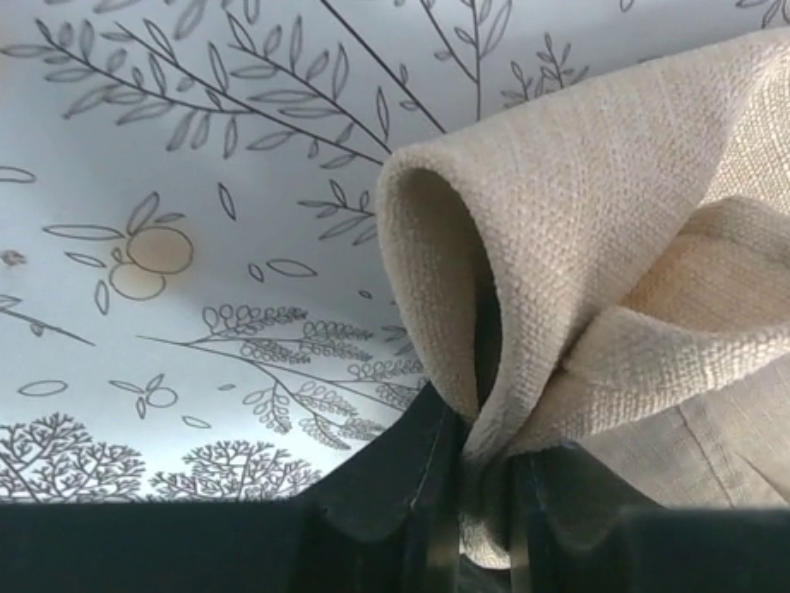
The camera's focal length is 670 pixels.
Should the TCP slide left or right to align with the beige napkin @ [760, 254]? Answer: right
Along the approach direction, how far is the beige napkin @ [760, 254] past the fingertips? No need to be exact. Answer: 1 centimetre
